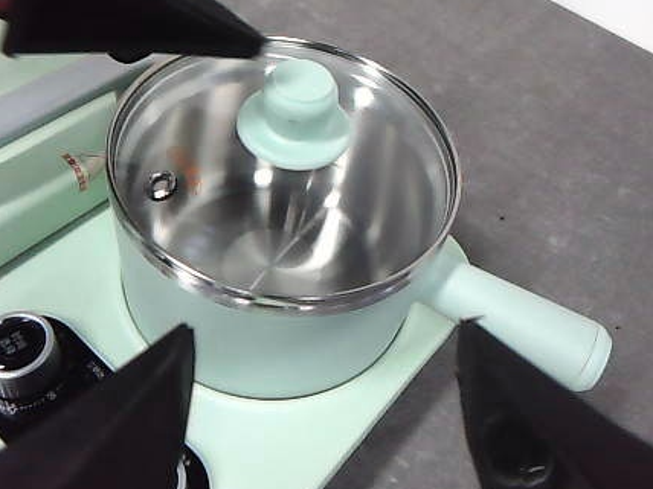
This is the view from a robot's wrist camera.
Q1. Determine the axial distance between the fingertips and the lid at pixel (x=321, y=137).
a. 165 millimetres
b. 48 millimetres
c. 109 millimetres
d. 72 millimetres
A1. a

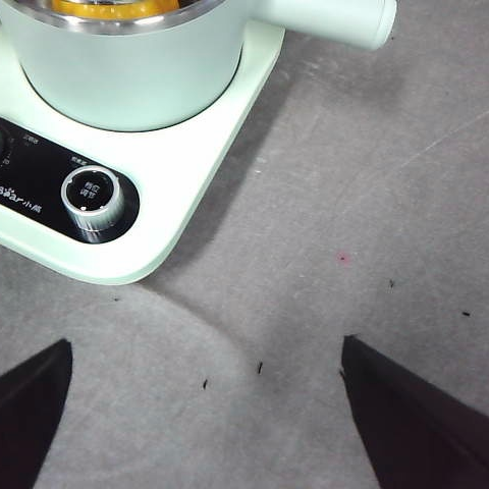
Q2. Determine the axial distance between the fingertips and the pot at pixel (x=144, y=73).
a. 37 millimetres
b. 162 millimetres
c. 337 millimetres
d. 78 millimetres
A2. b

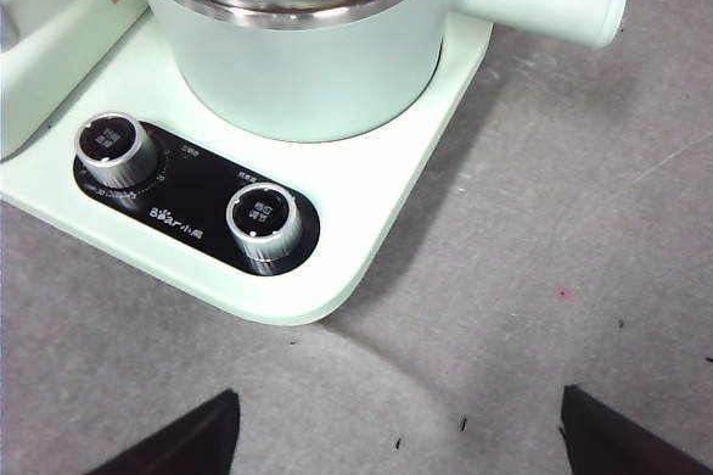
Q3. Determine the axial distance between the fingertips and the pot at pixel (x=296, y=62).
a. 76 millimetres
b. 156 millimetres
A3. b

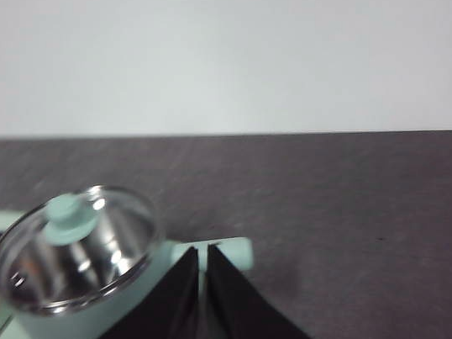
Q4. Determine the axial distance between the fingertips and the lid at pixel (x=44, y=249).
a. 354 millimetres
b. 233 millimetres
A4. b

